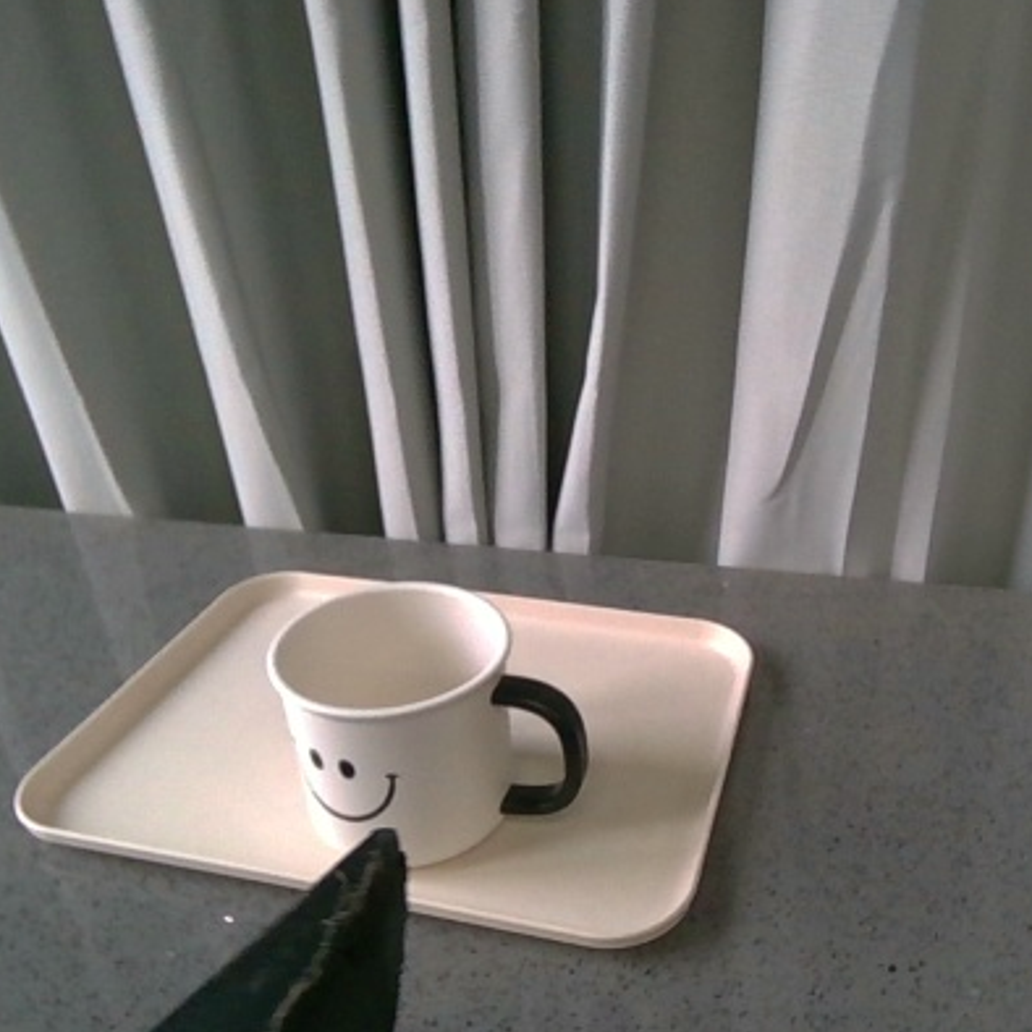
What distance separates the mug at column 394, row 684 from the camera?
around 466 millimetres

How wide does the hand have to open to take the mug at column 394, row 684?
around 99 millimetres

